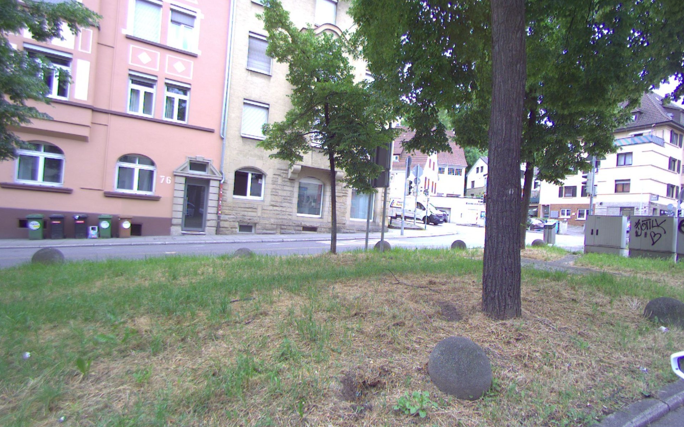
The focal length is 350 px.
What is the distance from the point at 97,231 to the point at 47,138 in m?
4.01

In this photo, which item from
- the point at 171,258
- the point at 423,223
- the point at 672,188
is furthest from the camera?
the point at 672,188

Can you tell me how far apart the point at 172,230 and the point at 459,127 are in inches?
525

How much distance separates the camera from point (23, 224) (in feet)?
42.6

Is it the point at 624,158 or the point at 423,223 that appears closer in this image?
the point at 423,223

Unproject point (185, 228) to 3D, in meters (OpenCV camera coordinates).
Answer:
(-7.09, 0.67, 16.12)

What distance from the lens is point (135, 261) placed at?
5517 millimetres

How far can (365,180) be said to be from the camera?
10085mm

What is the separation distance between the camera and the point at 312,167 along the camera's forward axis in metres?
19.3

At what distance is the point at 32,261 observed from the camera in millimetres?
4763

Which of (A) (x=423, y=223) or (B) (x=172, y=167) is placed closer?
(B) (x=172, y=167)

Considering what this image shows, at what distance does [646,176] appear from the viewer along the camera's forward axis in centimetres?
3960

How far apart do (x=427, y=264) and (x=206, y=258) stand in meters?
3.78

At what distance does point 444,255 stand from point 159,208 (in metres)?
13.1

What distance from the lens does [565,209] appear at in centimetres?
4878

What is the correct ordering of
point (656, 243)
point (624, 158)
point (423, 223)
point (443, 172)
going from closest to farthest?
point (656, 243) → point (423, 223) → point (624, 158) → point (443, 172)

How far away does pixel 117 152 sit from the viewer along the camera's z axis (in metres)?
15.3

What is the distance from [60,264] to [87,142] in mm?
11765

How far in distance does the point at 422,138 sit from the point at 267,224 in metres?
13.1

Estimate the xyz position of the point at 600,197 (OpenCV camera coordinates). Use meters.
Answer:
(31.24, -1.83, 42.34)

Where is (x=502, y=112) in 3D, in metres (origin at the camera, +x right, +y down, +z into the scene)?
(1.83, -1.11, 4.02)

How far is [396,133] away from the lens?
609cm

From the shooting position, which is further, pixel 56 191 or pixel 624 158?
pixel 624 158
